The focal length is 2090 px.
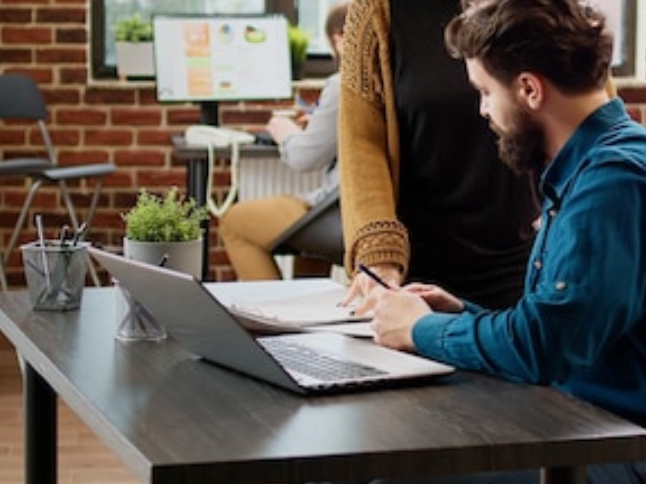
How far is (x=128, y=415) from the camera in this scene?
260 centimetres

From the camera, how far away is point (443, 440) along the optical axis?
2.48 m

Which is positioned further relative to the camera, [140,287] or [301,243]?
[301,243]

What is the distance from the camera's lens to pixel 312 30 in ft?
28.5

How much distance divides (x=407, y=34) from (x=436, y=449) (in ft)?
4.71

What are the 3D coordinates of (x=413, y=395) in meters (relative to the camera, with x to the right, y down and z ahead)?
(0.12, 0.20, 2.76)

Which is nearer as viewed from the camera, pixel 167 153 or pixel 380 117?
pixel 380 117

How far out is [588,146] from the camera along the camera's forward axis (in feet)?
9.80

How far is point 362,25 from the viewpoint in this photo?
3.75m

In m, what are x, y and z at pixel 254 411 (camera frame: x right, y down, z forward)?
(-0.09, 0.21, 2.63)

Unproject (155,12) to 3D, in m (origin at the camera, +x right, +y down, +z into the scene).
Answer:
(-0.69, -0.95, 8.61)

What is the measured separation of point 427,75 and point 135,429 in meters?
1.37

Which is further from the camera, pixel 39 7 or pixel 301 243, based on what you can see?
pixel 39 7

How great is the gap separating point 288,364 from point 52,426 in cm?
77

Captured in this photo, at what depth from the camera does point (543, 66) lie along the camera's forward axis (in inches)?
116

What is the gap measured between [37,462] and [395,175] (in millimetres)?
821

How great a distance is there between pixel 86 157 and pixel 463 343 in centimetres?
561

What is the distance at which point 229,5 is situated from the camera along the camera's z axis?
8651 millimetres

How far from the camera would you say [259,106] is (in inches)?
328

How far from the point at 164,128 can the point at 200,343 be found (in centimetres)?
546

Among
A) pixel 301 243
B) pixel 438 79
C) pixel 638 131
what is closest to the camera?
pixel 638 131

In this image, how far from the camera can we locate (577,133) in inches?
118

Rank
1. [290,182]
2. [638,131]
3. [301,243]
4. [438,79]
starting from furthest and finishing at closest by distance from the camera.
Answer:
1. [290,182]
2. [301,243]
3. [438,79]
4. [638,131]
